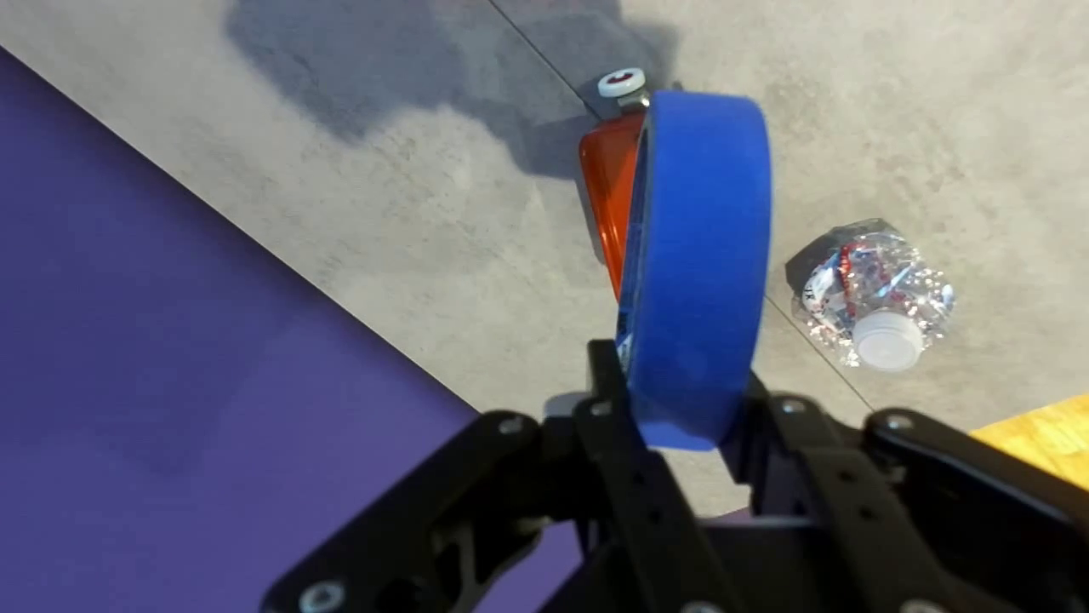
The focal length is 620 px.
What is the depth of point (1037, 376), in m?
0.34
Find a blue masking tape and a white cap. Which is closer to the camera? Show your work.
Blue masking tape: at (693, 277), depth: about 12.8 cm
White cap: at (886, 330), depth: about 28.0 cm
Compare the depths: 12.8 < 28.0
Answer: blue masking tape
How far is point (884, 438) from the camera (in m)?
0.12
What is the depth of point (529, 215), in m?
0.35
